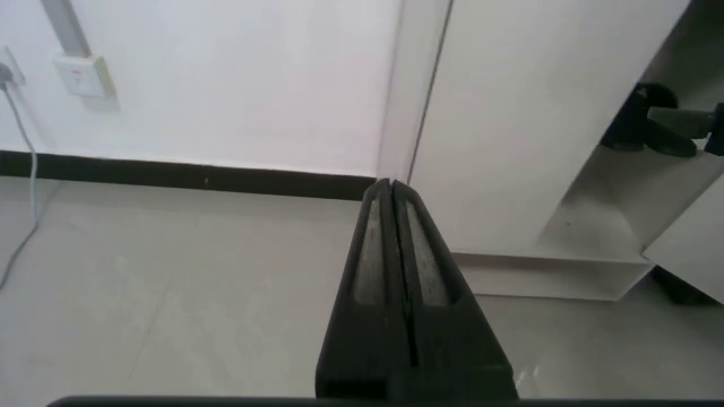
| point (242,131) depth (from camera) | 81.7 centimetres |
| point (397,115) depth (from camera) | 62.9 centimetres |
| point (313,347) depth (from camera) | 65.0 centimetres |
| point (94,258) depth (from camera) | 75.1 centimetres |
